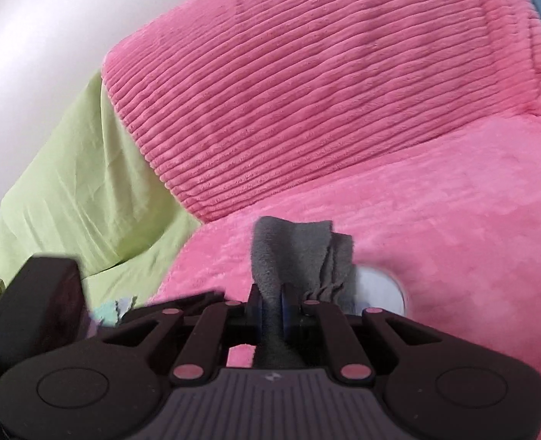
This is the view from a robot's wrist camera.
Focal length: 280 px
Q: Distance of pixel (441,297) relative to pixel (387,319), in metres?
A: 0.178
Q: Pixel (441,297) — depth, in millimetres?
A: 212
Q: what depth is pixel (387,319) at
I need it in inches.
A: 3.2
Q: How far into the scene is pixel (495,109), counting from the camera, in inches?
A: 15.4
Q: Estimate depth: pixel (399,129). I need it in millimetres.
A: 453
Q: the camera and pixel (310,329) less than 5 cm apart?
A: No
